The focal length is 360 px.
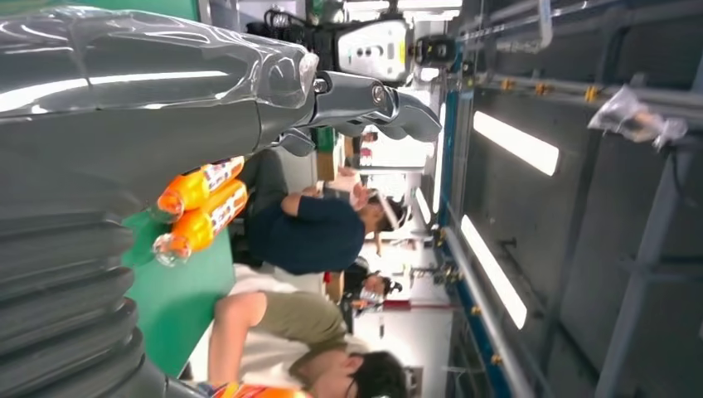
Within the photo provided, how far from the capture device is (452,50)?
70.95 inches
